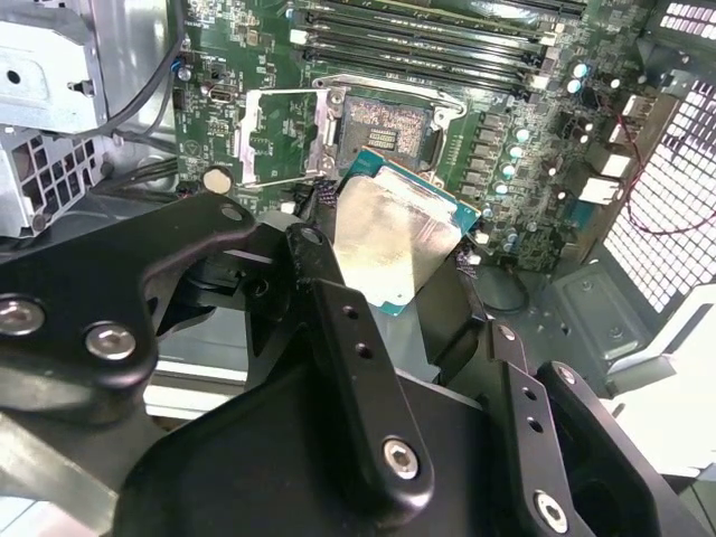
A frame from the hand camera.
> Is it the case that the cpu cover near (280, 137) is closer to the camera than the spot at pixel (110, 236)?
No
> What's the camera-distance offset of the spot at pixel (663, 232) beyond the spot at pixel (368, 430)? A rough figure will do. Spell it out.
One hundred ninety millimetres
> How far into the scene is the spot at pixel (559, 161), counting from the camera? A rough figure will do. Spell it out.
Three hundred ten millimetres
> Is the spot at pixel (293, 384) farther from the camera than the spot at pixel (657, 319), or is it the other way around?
The spot at pixel (657, 319)
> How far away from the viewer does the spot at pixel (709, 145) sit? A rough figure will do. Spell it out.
Two hundred thirty-one millimetres
